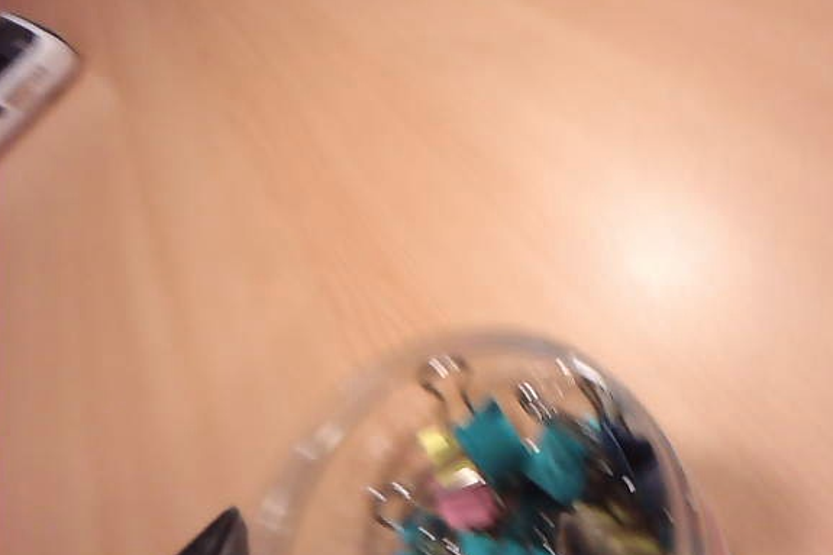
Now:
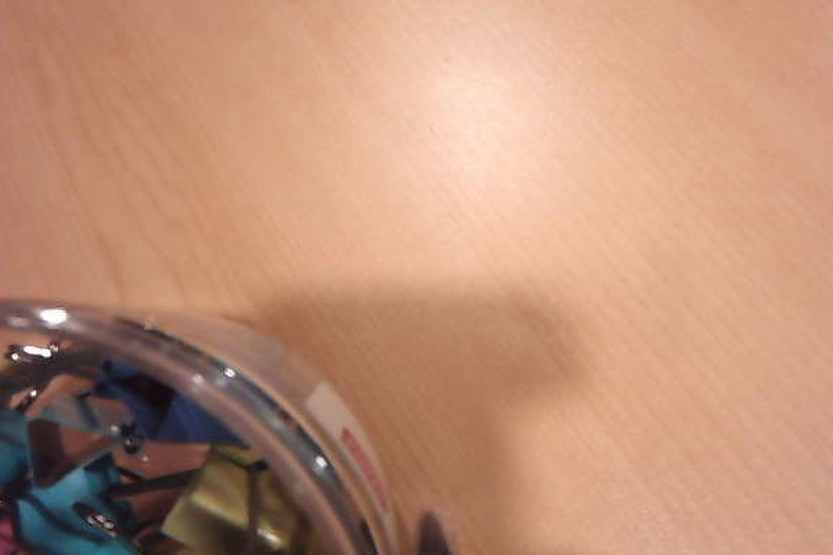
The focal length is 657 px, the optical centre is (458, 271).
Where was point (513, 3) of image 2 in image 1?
[672, 195]
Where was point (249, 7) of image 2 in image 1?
[464, 230]
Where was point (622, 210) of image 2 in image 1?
[800, 357]
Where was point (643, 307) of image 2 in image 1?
out of view
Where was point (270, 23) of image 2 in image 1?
[480, 240]
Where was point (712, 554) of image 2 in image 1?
out of view
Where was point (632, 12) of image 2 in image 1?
[778, 186]
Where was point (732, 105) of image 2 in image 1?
out of view
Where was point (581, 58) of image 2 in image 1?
[739, 231]
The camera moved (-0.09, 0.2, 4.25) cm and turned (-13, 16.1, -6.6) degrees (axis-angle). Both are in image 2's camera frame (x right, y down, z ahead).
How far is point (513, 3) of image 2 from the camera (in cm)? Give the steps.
In image 1: (672, 195)
Lens distortion: small
Without the rotation = (672, 195) rotated by (13, -16.1, 6.6) degrees = (501, 60)
Parallax in y = 60 − 3 = 57 px
Pixels from centre = 60 − 271 = -211 px
Depth = (focal length × move down − pixels from centre × move ahead) / parallax = (657 × 0.2 − (-211) × 4.25) / 57 = (131.4 − (-896.75)) / 57 = 1028.15 / 57 = 18.0 cm
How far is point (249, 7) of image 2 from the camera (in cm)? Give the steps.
In image 1: (464, 230)
Lens distortion: small
Without the rotation = (464, 230) rotated by (13, -16.1, 6.6) degrees = (285, 60)
Parallax in y = 60 − 7 = 53 px
Pixels from centre = 60 − 271 = -211 px
Depth = (focal length × move down − pixels from centre × move ahead) / parallax = (657 × 0.2 − (-211) × 4.25) / 53 = (131.4 − (-896.75)) / 53 = 1028.15 / 53 = 19.4 cm
